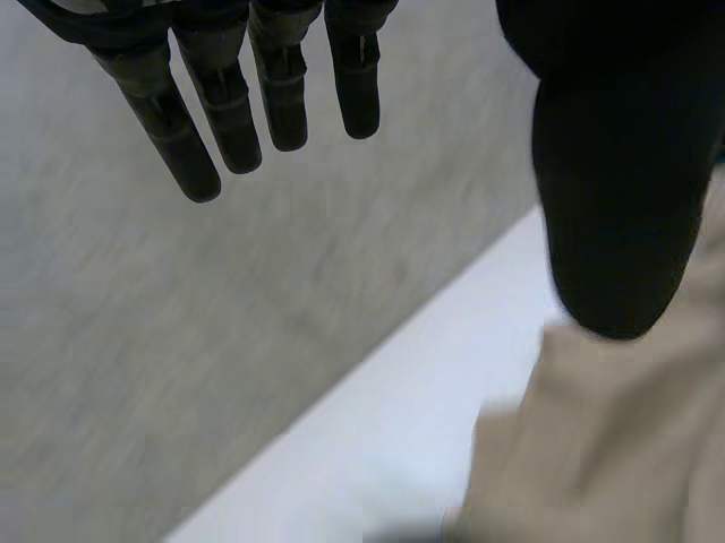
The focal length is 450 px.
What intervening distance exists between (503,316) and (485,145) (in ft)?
1.37

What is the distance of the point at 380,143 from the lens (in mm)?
712

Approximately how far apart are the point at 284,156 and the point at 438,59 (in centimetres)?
35.8

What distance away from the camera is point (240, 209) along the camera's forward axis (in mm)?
601

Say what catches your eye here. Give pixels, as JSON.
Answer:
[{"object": "tan cloth", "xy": [612, 453]}]

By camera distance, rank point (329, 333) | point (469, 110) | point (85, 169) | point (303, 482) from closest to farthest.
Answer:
point (303, 482), point (85, 169), point (329, 333), point (469, 110)

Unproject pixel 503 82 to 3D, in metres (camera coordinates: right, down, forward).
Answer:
(0.270, -0.374, 0.853)

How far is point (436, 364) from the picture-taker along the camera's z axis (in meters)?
0.51

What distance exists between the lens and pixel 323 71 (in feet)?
2.22

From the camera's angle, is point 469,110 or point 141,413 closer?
point 141,413

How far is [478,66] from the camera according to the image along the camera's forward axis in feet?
2.71

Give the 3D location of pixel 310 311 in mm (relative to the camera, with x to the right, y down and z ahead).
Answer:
(-75, 52, 632)

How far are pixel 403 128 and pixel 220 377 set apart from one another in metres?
0.48

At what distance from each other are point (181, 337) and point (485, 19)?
788mm

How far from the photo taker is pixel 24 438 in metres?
0.47

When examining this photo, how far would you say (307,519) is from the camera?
1.276 feet

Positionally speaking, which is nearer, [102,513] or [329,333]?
[102,513]

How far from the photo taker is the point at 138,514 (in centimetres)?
51.3
